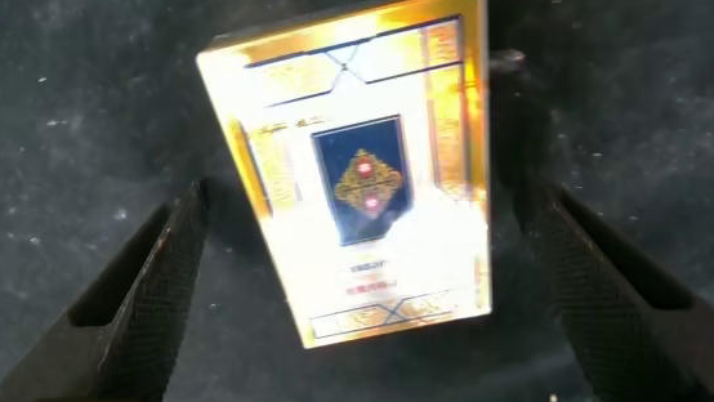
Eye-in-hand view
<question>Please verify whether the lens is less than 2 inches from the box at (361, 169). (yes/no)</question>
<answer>No.</answer>
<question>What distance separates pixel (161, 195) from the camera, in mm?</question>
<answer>118</answer>
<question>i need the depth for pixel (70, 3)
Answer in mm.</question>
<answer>91</answer>
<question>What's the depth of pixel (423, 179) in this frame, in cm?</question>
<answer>10.6</answer>
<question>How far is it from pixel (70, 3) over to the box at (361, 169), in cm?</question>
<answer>7.8</answer>
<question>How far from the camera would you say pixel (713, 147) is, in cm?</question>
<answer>12.8</answer>
